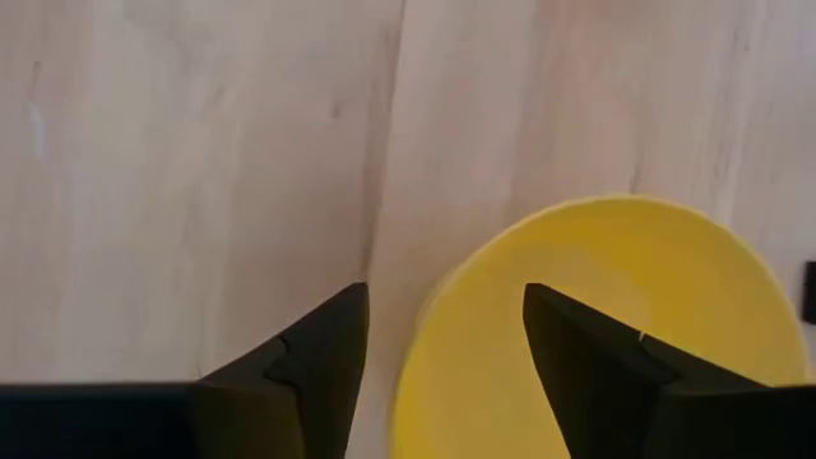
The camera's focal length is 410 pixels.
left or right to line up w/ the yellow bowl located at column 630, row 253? right
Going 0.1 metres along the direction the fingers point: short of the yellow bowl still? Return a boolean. False
